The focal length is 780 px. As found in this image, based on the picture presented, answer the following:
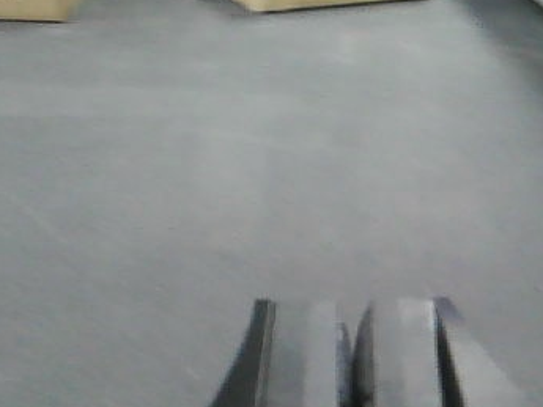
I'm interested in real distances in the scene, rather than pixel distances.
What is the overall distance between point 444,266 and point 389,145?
0.516 ft

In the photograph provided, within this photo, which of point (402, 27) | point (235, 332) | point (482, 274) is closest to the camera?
point (235, 332)

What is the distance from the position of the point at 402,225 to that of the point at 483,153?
0.423 feet

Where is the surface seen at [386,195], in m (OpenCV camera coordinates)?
(0.076, -0.005, 0.510)

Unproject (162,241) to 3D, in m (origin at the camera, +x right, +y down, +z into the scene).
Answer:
(-0.062, 0.021, 0.458)

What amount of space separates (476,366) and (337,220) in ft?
1.279

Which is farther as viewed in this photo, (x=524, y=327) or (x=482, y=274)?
(x=482, y=274)

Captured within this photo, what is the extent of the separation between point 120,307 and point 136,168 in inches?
5.98

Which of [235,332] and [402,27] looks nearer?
[235,332]

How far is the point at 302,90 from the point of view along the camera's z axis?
665 mm

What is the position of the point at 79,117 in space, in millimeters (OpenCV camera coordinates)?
(-146, -67, 606)

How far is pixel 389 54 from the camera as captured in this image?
75.6 cm

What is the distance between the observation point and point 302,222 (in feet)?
1.574

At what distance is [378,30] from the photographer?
2.693 feet

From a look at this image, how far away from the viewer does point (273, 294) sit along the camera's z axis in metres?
0.415

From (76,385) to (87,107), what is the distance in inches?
12.30

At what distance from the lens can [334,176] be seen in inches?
20.87

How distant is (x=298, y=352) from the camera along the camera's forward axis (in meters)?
0.093

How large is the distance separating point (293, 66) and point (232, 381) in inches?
25.27

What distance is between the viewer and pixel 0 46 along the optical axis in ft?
2.420

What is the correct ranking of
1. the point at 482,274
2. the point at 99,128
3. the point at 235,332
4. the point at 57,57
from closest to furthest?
the point at 235,332, the point at 482,274, the point at 99,128, the point at 57,57

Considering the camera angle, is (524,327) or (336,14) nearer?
(524,327)

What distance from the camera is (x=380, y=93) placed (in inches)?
26.09
